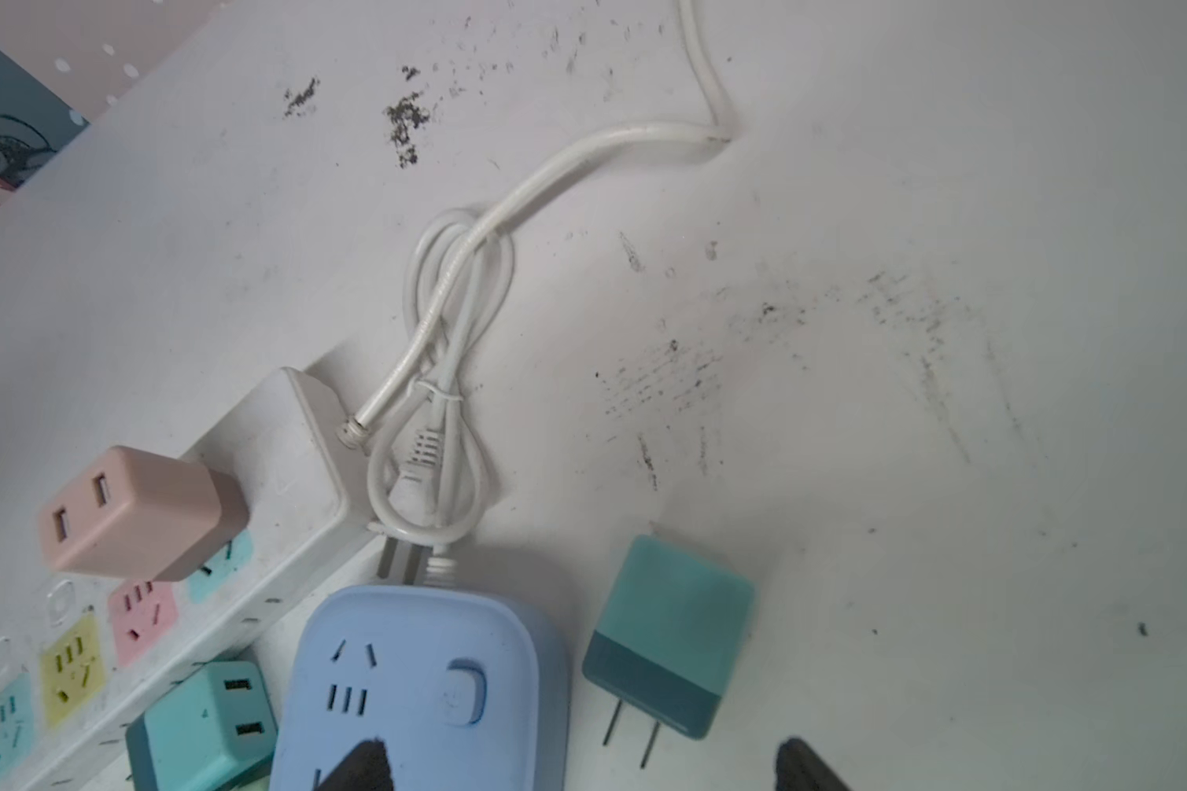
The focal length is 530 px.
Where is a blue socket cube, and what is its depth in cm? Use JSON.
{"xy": [418, 736], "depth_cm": 16.8}
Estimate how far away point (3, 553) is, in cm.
30.8
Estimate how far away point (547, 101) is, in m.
0.260
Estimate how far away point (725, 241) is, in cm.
21.1
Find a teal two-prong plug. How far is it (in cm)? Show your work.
Pixel: (668, 645)
Edge pixels: (604, 607), (736, 663)
Size in pixels = √((736 - 604)² + (663 - 607)²) = 143 px
Real size ≈ 4.1 cm
Distance from the camera = focal length × real size / size in pixels = 530 × 4.1 / 143 = 15.2 cm
